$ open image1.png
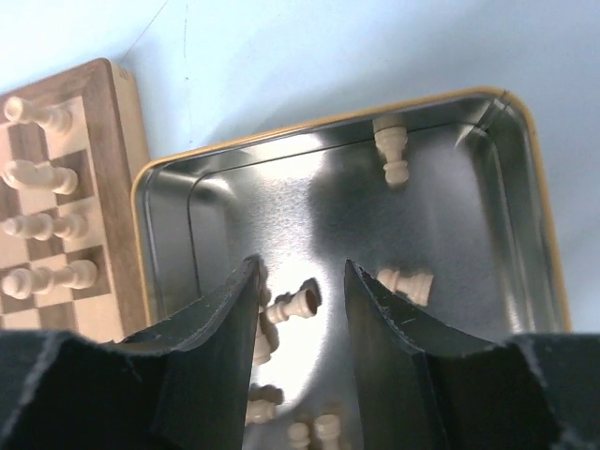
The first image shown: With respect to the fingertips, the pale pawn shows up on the left side of the frame.
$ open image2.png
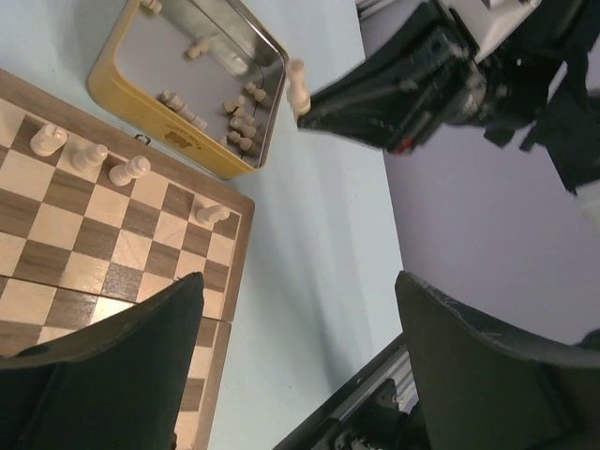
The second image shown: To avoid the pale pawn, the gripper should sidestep right.
